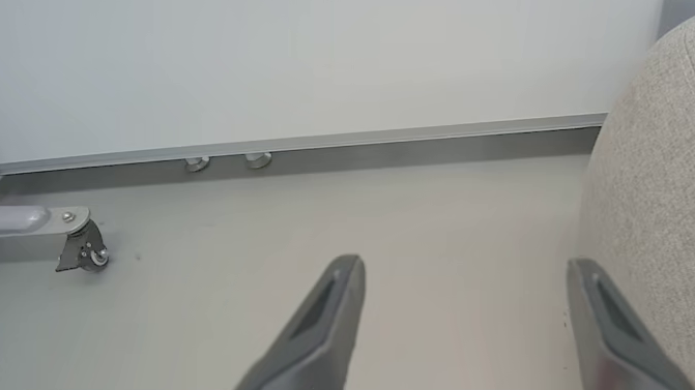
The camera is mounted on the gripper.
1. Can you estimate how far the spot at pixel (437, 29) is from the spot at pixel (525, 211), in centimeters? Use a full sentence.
A straight line from the spot at pixel (525, 211) to the spot at pixel (437, 29) would be 24.2 centimeters long.
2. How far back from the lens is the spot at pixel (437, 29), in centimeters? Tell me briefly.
The depth of the spot at pixel (437, 29) is 56.6 centimeters.
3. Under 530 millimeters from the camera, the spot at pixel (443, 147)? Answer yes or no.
no
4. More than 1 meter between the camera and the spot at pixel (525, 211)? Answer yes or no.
no
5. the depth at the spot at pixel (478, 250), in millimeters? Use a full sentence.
The distance between the lens and the spot at pixel (478, 250) is 590 millimeters.
